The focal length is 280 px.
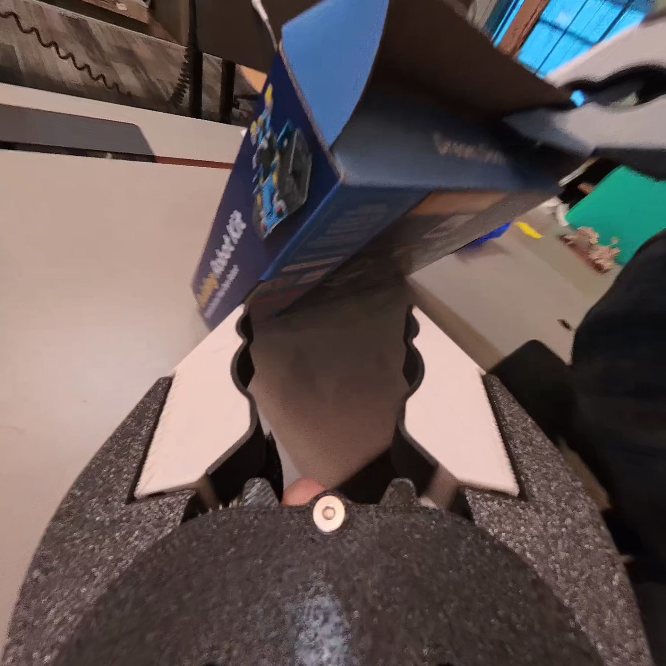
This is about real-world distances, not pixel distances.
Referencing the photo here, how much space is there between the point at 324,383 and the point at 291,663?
25.4cm

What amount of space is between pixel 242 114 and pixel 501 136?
9.550 feet

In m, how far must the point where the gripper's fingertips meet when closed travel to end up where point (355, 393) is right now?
0.166

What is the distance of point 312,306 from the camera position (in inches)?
13.74

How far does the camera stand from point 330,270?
20.0 cm

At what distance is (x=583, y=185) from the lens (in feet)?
7.326

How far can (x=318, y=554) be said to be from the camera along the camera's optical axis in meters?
0.046

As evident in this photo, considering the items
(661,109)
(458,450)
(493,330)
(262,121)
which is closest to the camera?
(458,450)

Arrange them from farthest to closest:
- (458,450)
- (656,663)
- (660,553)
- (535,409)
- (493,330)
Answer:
1. (493,330)
2. (535,409)
3. (660,553)
4. (656,663)
5. (458,450)

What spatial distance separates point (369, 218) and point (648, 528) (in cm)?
36.5

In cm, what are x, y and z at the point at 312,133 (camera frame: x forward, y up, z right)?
(10.5, 7.5, -0.8)

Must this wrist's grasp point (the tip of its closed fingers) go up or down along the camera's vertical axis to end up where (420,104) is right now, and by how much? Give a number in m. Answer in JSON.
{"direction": "up", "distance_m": 0.101}

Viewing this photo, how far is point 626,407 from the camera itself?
28.0 centimetres

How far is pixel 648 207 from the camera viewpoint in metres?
1.029

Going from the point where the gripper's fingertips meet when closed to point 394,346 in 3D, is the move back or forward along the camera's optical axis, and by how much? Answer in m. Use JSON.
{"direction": "forward", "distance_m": 0.209}

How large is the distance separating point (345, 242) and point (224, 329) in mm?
83

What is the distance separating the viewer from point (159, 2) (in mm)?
2759

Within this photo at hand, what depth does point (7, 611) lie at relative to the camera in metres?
0.141

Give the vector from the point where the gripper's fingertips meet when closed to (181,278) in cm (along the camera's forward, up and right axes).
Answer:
(15.3, 4.6, -16.5)

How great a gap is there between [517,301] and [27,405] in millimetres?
709

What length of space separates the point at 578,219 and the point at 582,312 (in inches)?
32.17

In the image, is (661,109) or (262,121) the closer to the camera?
(262,121)

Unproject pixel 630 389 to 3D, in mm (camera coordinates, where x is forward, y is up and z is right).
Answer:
(276, -56, 293)

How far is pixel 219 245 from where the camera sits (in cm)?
20.4

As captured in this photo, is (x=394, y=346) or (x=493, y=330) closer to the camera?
(x=394, y=346)

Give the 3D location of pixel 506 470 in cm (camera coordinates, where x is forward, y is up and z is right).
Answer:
(6.3, -3.1, 3.9)

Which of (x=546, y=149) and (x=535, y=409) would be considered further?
(x=535, y=409)
